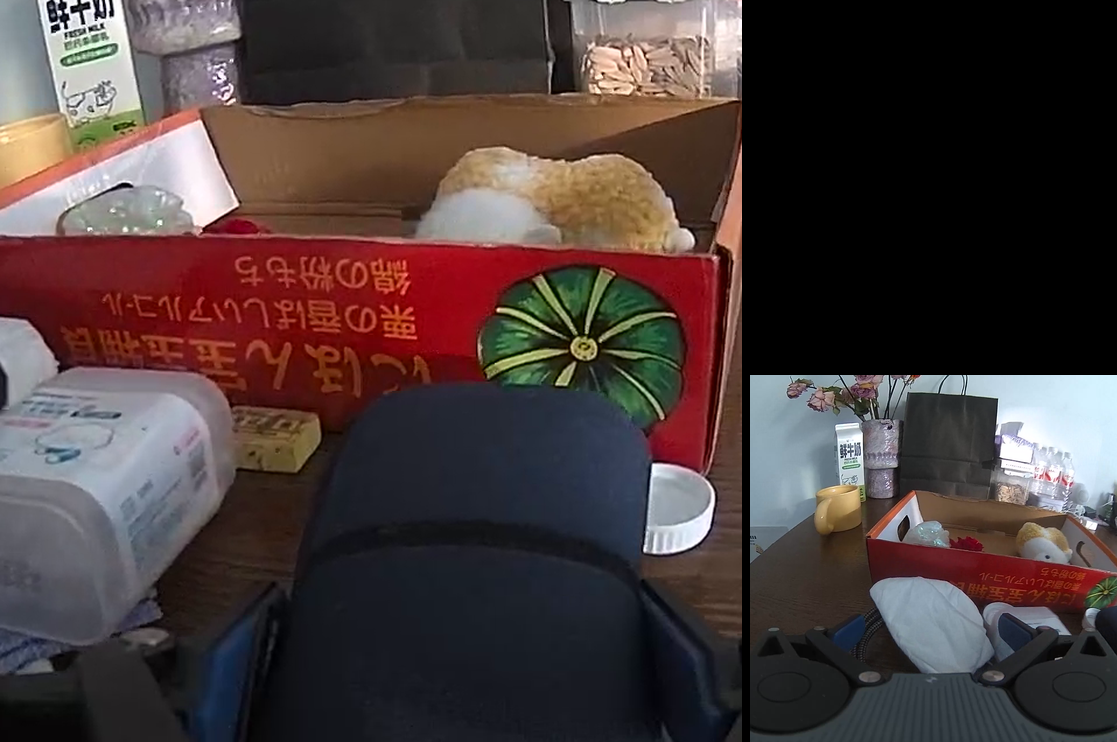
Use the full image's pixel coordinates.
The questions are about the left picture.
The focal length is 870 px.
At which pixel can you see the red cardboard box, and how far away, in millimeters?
[342,332], 267 millimeters

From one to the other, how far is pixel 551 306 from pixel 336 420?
0.09 metres

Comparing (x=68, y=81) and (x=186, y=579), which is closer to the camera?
(x=186, y=579)

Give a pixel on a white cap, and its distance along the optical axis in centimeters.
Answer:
(680, 508), 21.8 centimeters

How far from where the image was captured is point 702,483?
22.4cm

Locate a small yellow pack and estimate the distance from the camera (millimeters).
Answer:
[277,432], 278 millimeters

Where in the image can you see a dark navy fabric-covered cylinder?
[476,544]

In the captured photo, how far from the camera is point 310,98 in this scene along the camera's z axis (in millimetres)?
695

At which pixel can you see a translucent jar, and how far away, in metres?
[73, 485], 0.188 metres

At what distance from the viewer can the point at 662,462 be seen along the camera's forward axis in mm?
235

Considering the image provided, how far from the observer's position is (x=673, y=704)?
103 millimetres

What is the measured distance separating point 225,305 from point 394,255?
0.215 feet

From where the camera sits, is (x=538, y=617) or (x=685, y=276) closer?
(x=538, y=617)

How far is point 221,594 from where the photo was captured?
0.23 metres

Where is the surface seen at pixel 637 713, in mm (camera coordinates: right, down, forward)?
(35, 46, 107)

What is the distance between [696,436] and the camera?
0.23m

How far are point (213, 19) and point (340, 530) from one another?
658mm

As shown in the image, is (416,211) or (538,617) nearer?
(538,617)

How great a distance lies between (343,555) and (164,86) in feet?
2.33

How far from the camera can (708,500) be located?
218 mm

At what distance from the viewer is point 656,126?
405 millimetres

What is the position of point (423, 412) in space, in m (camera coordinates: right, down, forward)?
(0.009, 0.008, 0.159)
